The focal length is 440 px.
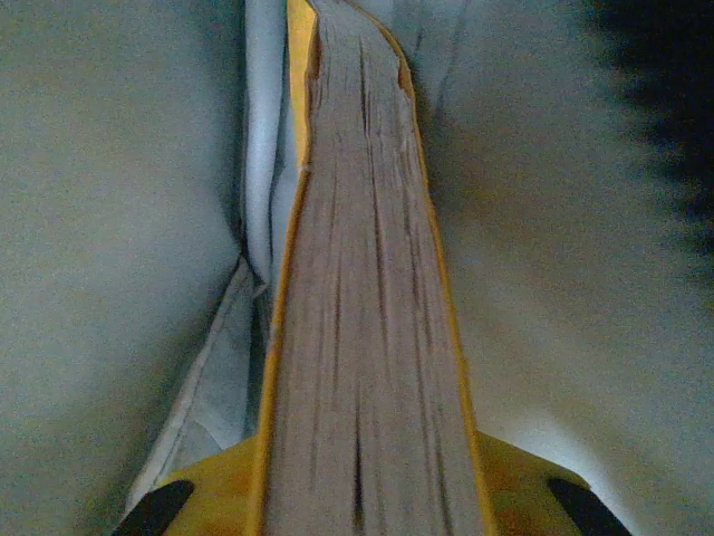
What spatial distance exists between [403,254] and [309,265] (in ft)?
0.056

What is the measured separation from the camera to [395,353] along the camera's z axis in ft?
0.229

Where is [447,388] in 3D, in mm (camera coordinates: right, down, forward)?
(14, 18, 68)

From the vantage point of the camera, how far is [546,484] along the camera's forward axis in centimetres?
6.1

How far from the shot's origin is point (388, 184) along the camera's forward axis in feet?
0.292

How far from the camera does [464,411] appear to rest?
0.066 meters

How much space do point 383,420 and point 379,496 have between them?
0.40 inches

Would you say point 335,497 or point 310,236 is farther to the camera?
point 310,236

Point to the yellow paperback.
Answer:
(357,279)

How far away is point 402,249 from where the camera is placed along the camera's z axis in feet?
0.262

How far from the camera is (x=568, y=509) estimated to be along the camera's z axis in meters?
0.056

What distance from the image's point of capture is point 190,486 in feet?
0.206

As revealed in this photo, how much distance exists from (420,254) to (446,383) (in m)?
0.024

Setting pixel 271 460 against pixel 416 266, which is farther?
pixel 416 266

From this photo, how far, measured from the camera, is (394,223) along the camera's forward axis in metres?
0.083

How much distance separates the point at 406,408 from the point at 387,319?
1.4 cm

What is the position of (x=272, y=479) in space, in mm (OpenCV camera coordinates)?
(-11, 27, 58)
